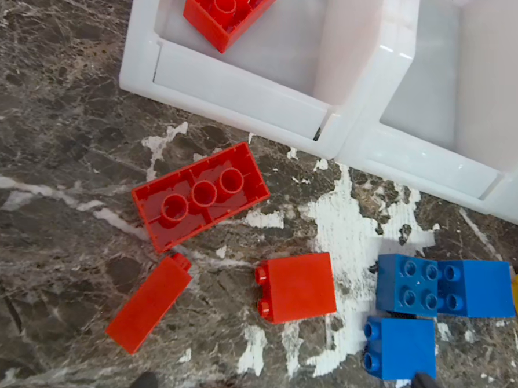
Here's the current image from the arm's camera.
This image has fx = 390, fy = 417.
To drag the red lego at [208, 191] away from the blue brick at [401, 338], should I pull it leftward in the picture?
yes

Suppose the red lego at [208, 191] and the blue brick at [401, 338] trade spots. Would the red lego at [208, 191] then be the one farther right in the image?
yes

